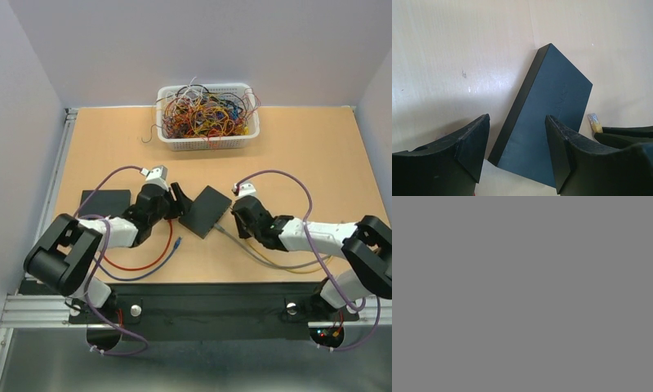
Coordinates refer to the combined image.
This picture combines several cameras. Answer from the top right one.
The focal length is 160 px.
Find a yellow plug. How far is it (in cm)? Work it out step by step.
Location: (595, 123)
Edge pixels: (589, 113), (599, 132)
Span in pixels = sqrt((599 - 589)^2 + (132 - 113)^2) = 21 px
Real span: about 3.6 cm
Depth = focal length * real span / span in pixels = 160 * 3.6 / 21 = 27.4 cm
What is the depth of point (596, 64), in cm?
29.8
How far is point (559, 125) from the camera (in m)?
0.11
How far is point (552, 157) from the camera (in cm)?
12.0
